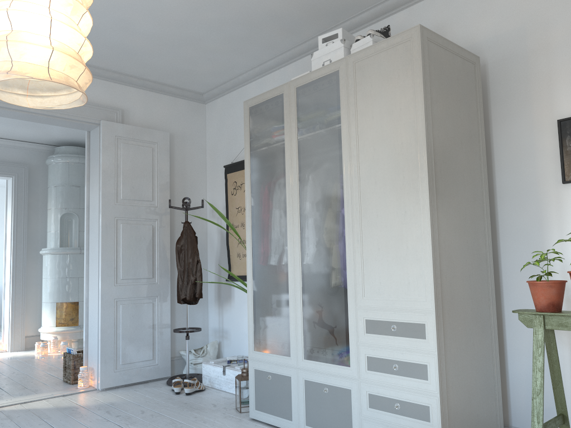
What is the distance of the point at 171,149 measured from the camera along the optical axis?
16.1 ft

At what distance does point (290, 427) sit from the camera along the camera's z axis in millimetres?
2999

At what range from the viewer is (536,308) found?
220cm

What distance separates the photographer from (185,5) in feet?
11.2

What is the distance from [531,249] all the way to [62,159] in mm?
5936

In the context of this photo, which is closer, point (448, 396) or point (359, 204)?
point (448, 396)

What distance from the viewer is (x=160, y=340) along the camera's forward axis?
4572mm

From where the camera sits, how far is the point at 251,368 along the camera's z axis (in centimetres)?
330

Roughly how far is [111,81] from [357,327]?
332 cm

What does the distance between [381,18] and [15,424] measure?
3.77 metres

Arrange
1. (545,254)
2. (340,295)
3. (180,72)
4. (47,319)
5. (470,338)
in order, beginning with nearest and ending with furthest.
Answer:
(545,254), (470,338), (180,72), (340,295), (47,319)

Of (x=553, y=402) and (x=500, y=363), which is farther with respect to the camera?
(x=500, y=363)

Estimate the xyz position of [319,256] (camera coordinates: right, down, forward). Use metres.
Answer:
(0.36, 0.35, 5.17)

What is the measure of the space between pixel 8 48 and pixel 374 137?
1723mm

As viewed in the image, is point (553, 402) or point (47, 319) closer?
point (553, 402)

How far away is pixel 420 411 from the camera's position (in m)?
2.35

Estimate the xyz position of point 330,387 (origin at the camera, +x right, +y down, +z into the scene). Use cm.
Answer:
(25, 92, 277)

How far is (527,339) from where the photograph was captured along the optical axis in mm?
2709

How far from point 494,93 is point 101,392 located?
147 inches

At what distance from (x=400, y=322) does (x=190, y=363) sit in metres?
2.79

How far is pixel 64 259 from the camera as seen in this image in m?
6.49

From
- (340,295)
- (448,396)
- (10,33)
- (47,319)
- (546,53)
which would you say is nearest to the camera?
(10,33)

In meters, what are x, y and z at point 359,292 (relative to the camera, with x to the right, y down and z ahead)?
(0.40, 0.37, 2.64)
